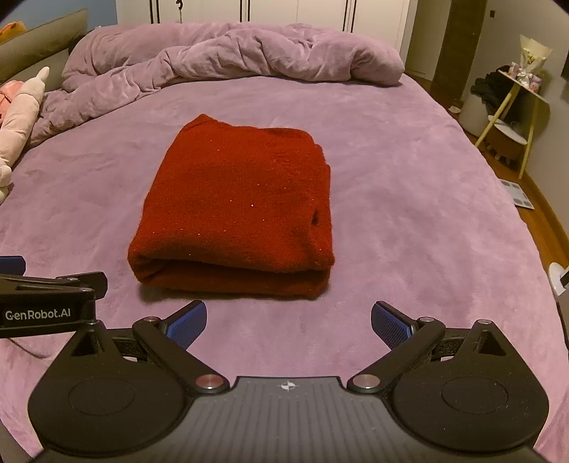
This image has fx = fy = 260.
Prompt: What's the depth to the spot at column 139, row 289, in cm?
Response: About 28.0cm.

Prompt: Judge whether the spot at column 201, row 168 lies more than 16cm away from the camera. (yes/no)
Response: Yes.

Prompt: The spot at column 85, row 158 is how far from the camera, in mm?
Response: Maybe 480mm.

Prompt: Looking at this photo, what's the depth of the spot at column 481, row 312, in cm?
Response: Estimated at 26.4cm.

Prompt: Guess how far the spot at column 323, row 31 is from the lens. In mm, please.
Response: The camera is 811mm from the spot at column 323, row 31.

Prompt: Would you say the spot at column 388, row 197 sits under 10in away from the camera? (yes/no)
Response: No.

